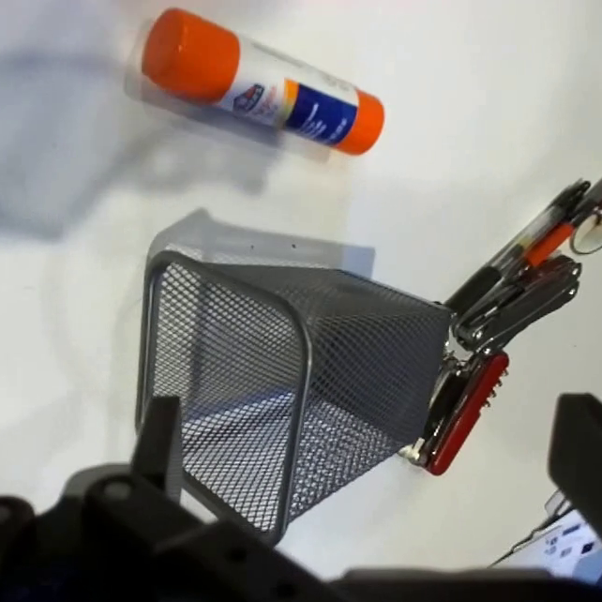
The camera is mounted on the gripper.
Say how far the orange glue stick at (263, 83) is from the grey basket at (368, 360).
0.113 meters
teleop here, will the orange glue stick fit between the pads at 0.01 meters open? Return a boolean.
False
